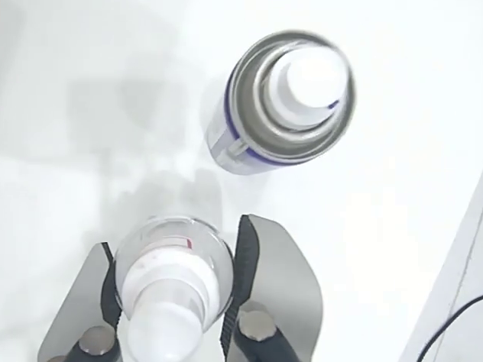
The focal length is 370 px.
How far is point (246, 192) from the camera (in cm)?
22.0
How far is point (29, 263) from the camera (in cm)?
22.5
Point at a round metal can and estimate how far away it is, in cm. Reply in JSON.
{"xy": [287, 107], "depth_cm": 10.9}
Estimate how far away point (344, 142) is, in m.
0.216
